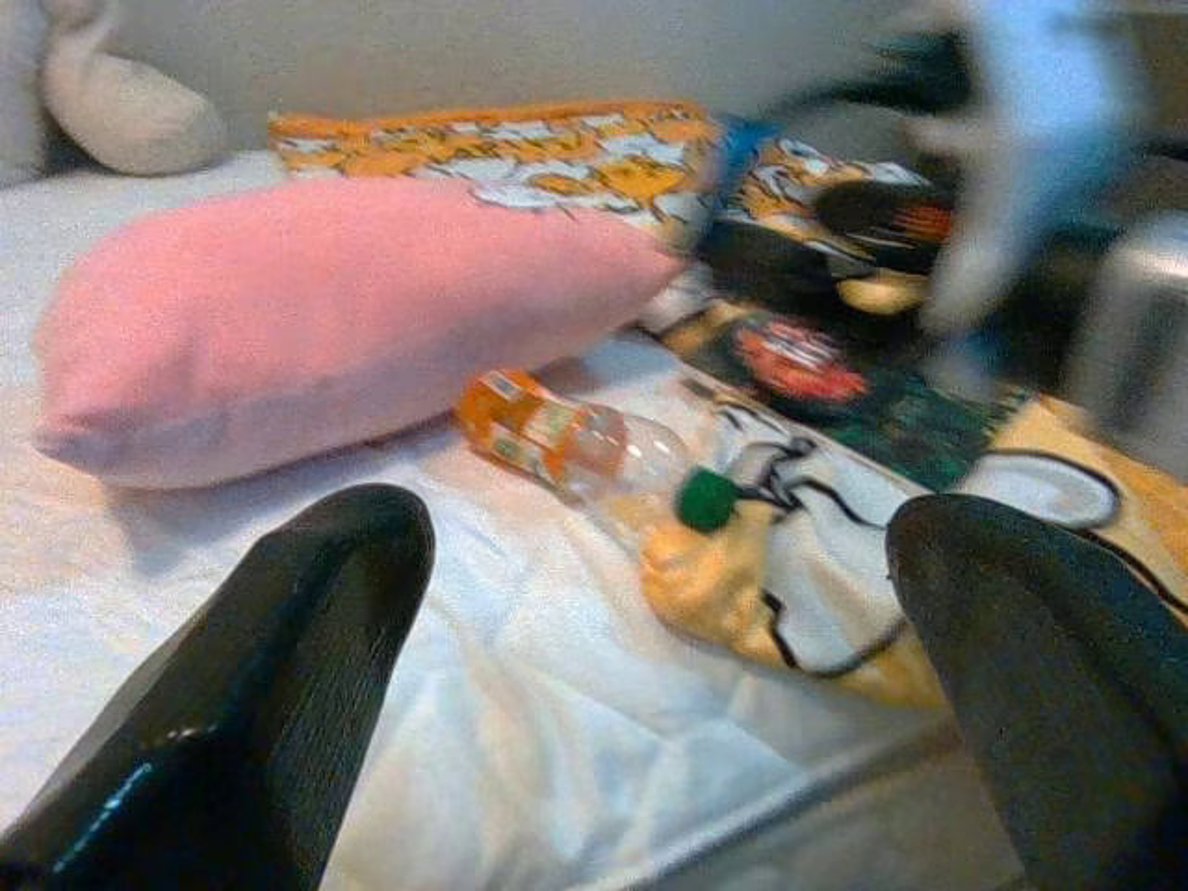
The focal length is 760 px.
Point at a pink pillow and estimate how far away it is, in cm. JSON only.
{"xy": [249, 333], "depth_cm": 39.6}
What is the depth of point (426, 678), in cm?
35.0
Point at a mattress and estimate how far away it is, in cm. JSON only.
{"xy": [563, 743], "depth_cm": 34.1}
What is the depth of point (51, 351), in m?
0.395
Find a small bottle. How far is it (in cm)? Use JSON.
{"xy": [613, 463], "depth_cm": 44.5}
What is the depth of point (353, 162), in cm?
107.1
